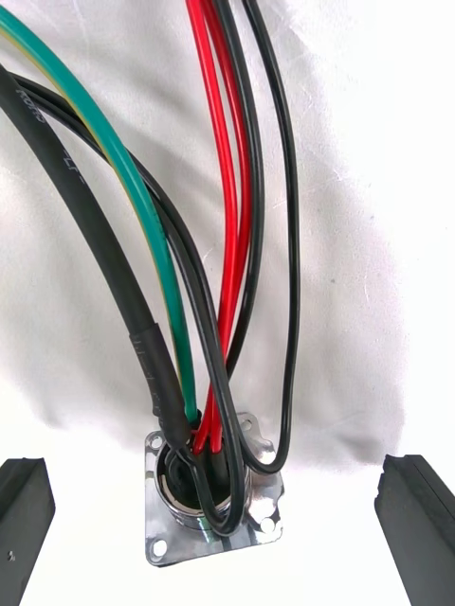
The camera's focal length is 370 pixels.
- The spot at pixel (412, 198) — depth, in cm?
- Around 7.4 cm.
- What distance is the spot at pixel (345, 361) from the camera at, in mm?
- Around 91 mm.
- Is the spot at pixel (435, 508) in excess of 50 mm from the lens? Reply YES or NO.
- YES.
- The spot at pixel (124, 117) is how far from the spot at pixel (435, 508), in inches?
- Around 4.1 in.
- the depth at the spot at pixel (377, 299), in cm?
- Around 8.4 cm.
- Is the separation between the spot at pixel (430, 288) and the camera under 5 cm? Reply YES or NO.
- NO.
